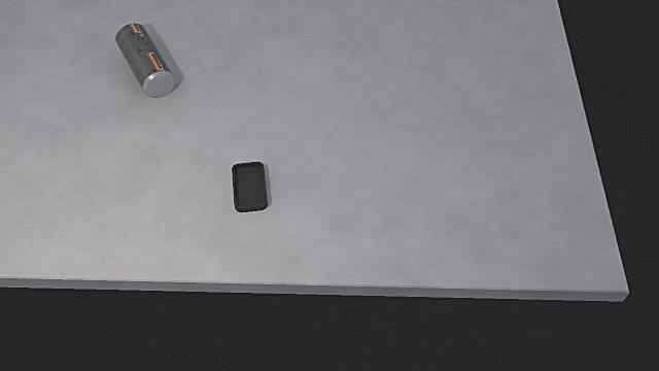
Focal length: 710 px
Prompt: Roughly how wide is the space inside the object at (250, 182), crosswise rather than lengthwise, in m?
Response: 0.04m

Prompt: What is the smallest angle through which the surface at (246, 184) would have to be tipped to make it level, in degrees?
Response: 0°

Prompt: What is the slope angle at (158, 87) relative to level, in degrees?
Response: 90°

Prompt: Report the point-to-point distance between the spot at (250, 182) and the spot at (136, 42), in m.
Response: 0.31m

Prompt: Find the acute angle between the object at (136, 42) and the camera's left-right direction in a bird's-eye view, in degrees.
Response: 61°

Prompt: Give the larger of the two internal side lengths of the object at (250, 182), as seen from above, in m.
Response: 0.07m

